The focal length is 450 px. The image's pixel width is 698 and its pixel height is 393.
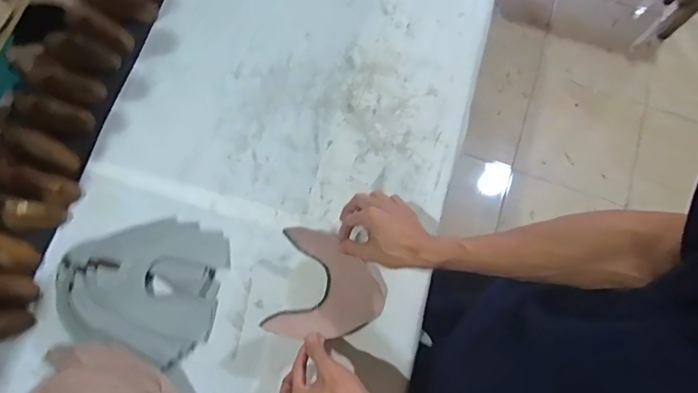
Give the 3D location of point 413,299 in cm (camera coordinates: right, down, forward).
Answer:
(9.8, 15.7, 67.8)

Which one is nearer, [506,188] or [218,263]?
[218,263]

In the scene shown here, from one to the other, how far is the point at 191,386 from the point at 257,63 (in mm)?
534

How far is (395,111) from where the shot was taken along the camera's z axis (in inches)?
29.90

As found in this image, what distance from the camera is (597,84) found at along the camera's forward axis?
1678mm

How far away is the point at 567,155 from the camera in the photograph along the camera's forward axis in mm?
1598

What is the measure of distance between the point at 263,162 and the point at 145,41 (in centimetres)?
32.1

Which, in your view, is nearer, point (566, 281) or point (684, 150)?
point (566, 281)

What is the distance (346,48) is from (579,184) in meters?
1.162

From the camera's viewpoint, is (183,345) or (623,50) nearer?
(183,345)

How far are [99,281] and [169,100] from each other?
326mm

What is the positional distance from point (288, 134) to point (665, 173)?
1.629 meters

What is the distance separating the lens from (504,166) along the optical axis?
1507mm

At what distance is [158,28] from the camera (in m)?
0.803

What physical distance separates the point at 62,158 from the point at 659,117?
1953 millimetres

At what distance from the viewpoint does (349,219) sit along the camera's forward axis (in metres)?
0.620

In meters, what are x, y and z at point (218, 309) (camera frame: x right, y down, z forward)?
(-0.196, 0.170, 0.674)

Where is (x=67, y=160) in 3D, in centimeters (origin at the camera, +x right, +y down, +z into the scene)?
(-44.7, -5.7, 70.9)

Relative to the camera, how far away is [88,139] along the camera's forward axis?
728 millimetres

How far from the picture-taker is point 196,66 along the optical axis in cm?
78.6

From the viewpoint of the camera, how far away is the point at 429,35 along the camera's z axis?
2.609 ft

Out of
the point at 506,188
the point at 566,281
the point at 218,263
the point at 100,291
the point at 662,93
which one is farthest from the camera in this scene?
the point at 662,93

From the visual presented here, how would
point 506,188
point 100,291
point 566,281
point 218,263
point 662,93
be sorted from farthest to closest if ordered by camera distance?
1. point 662,93
2. point 506,188
3. point 218,263
4. point 100,291
5. point 566,281
